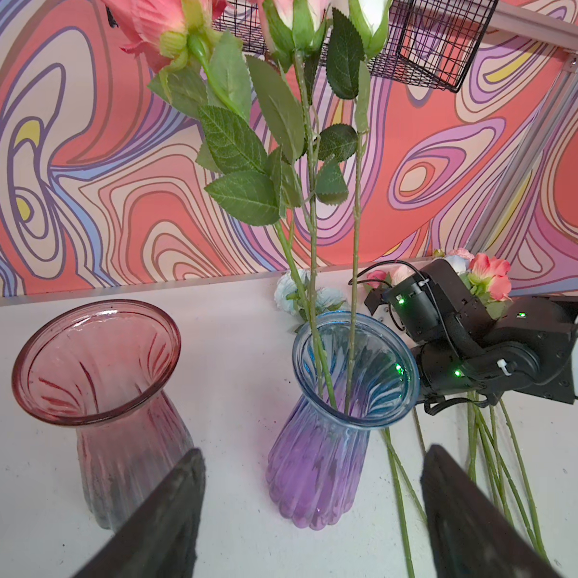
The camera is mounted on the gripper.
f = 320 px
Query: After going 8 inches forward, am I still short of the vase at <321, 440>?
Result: no
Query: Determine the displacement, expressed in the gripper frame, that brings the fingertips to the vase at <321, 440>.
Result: In the end effector's own frame, reaching the vase at <321, 440> takes a move of 0.011 meters to the right, 0.148 meters down and 0.130 meters forward.
